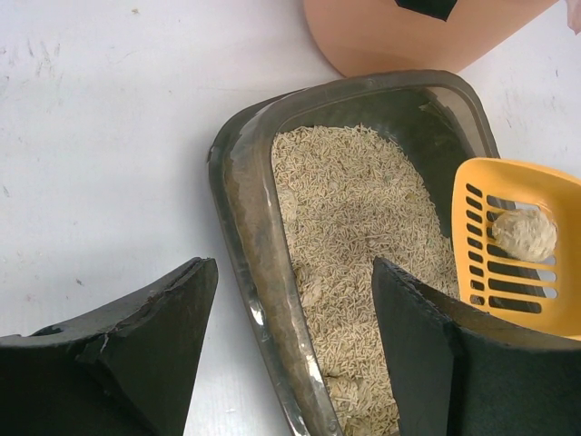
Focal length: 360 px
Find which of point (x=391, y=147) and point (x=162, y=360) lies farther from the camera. point (x=391, y=147)
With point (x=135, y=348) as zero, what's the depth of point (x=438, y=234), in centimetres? 31.0cm
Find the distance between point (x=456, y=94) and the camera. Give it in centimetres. 30.1cm
